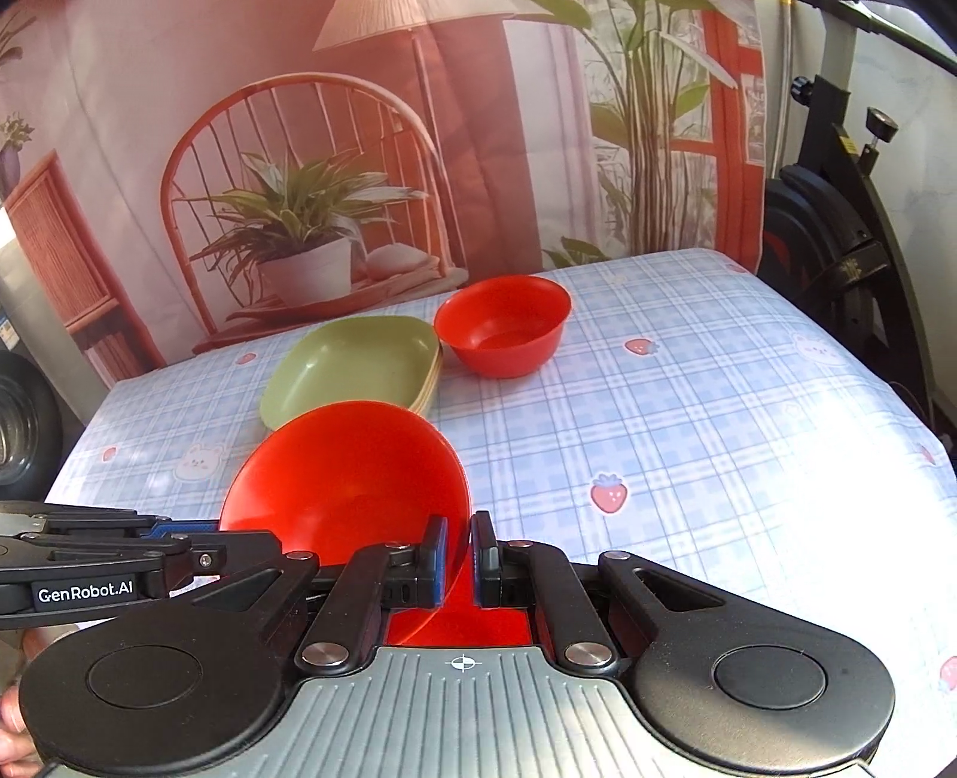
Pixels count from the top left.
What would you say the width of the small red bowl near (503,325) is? Around 112mm.
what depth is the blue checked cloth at Around 305mm.
